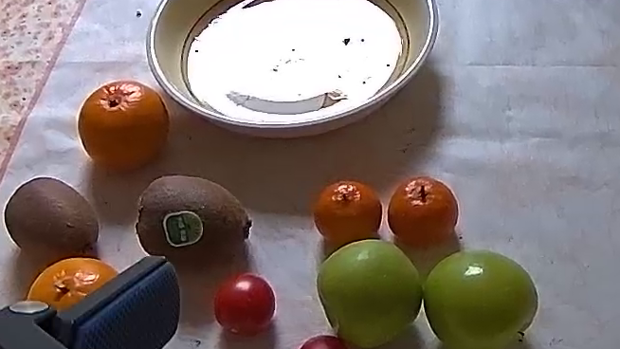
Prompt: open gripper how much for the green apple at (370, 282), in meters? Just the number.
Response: 0.049

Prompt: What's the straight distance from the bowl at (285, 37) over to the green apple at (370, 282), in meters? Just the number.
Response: 0.231

